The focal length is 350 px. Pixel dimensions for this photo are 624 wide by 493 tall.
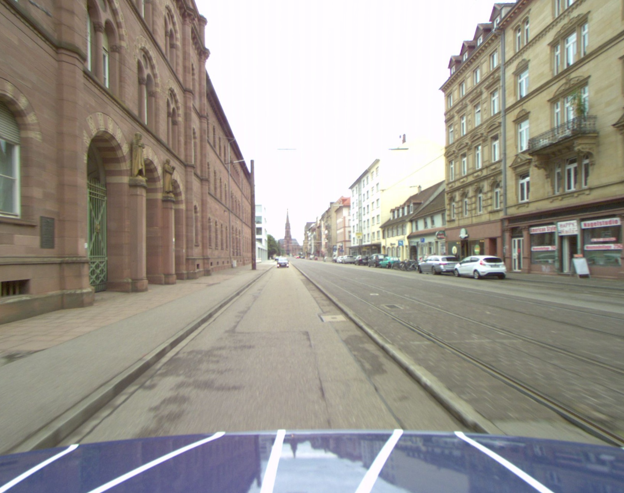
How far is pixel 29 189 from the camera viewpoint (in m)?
8.00

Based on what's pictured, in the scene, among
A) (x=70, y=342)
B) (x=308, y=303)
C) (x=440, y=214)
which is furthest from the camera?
(x=440, y=214)

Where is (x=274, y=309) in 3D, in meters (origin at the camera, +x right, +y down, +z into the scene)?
(-1.31, 2.06, 11.21)

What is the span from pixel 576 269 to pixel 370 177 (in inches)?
1942

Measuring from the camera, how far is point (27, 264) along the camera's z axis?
7.79 meters

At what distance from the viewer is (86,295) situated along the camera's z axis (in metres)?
9.75

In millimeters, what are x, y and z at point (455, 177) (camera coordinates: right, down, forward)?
(13460, -6516, 34725)

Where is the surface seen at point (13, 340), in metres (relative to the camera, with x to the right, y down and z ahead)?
(-5.76, 1.80, 6.08)

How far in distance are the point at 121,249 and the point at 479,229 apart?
2754 centimetres

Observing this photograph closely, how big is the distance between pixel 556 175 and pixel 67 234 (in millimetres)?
25868

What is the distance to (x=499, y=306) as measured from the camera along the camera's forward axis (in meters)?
10.1

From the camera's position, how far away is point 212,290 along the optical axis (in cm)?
1544

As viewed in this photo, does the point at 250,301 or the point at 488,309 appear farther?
the point at 250,301

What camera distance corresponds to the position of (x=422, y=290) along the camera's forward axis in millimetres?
14616

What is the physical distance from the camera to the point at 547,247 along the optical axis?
23303mm

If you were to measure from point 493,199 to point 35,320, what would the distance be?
30.2 metres

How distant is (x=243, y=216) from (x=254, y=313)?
4739cm

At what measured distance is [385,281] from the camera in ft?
65.4

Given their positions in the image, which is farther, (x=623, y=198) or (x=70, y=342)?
(x=623, y=198)

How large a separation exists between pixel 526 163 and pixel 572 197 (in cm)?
467

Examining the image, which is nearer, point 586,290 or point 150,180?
point 586,290

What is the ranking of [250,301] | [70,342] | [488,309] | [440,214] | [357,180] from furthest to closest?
[357,180], [440,214], [250,301], [488,309], [70,342]

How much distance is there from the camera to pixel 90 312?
30.2 feet
